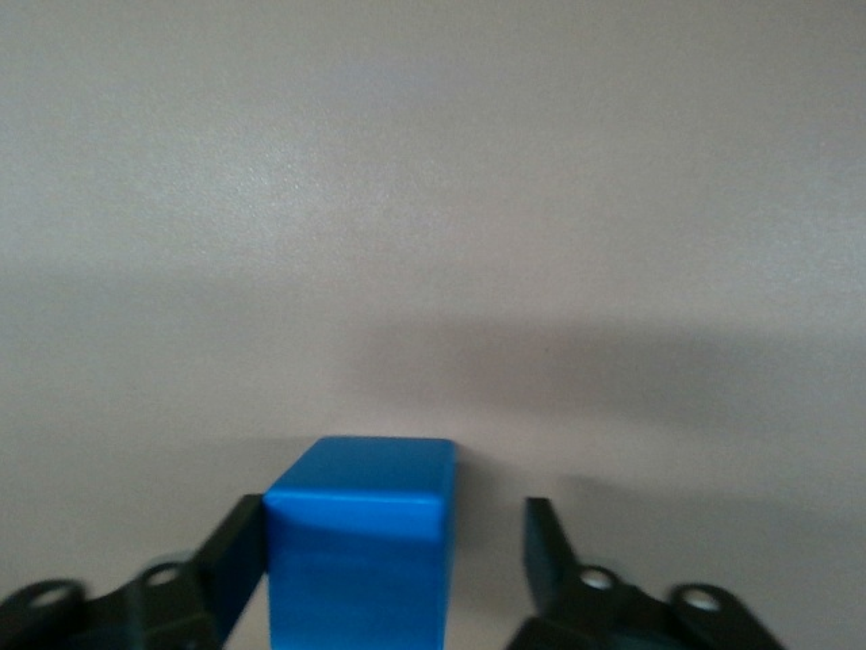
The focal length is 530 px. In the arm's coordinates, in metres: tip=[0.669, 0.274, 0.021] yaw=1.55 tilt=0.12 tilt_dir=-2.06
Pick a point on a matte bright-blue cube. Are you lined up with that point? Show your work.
Matte bright-blue cube: at (360, 542)
Where the gripper would land: (401, 517)
Gap right in the picture: about -0.006 m
Gap up in the picture: about 0.005 m (measured in the arm's xy plane; from this camera angle, the point appears below the landing spot)
Picture right, in the arm's axes = (cos(yaw), sin(yaw)) = (cos(1.55), sin(1.55)) = (0.021, 1.000)
Picture up, in the arm's axes = (-sin(yaw), cos(yaw)) = (-1.000, 0.021)
Move = gap right * picture right + gap up * picture up = -0.006 * (0.021, 1.000) + 0.005 * (-1.000, 0.021) = (-0.005, -0.006) m
Target = tip + move = (0.669, 0.274) + (-0.005, -0.006) = (0.664, 0.268) m
Length of the move = sqrt((-0.005)^2 + (-0.006)^2) = 0.008 m
Lined up (within 0.02 m)? 0.008 < 0.02, so yes
